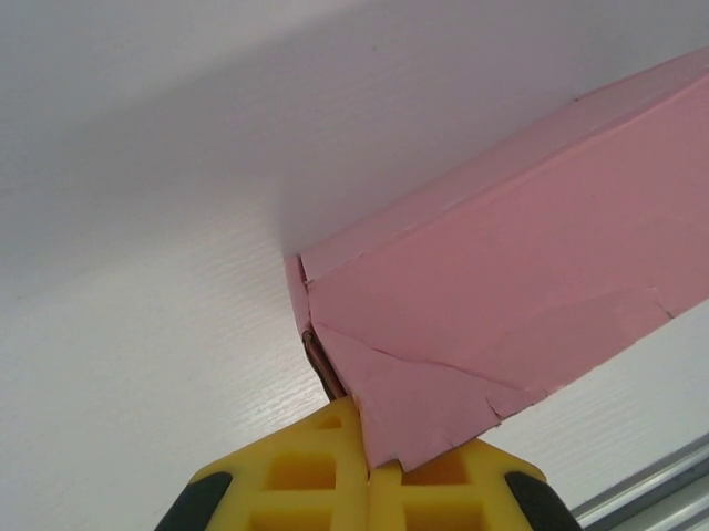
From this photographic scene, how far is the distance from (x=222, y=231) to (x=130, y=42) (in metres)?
0.075

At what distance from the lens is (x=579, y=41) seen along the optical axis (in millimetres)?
189

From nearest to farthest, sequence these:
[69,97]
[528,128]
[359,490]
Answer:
[359,490] < [69,97] < [528,128]

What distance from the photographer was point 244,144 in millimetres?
169

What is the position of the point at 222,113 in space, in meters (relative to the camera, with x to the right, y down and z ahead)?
(-0.049, -0.058, 0.166)

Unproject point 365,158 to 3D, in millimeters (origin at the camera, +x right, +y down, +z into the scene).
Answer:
(6, -44, 180)

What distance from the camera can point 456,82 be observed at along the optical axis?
18.1cm

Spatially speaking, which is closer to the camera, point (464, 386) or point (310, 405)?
point (464, 386)

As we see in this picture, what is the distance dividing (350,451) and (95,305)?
14.1 cm

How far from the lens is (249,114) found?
0.550ft

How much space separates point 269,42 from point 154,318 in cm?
11.7

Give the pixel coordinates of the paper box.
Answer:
(521,278)

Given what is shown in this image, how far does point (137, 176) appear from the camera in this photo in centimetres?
16.4

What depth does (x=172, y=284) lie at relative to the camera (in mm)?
173

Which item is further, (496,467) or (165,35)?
(165,35)

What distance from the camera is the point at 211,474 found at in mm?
65

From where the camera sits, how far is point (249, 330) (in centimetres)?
18.3

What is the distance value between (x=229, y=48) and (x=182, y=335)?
0.114m
